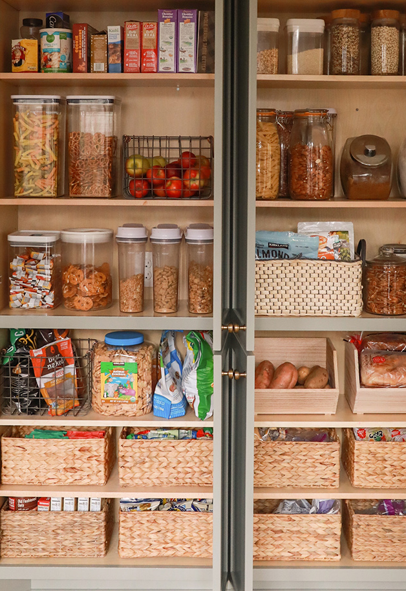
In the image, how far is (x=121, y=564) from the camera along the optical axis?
253 centimetres

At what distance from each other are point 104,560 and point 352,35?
1.91 m

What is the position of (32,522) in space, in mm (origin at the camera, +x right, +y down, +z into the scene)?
(-553, 727, 2512)

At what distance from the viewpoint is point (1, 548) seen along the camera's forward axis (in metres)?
2.54

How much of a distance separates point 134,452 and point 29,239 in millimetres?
782

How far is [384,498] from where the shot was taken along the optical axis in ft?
8.20

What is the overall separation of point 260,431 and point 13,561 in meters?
0.91

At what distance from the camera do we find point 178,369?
247cm

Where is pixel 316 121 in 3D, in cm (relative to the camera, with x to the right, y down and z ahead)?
(37, -57, 228)

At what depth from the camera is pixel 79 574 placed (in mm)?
2527

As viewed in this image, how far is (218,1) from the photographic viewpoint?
199 centimetres

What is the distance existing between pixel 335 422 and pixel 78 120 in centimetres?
130

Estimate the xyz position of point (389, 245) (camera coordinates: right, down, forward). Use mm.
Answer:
(644, -172, 2443)

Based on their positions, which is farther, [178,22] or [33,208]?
[33,208]

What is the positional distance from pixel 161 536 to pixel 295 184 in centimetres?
124

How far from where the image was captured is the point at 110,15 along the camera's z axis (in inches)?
97.3

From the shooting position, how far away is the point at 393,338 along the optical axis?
251 cm

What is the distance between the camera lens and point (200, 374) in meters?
2.42

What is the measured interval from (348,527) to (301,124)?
1.42 metres
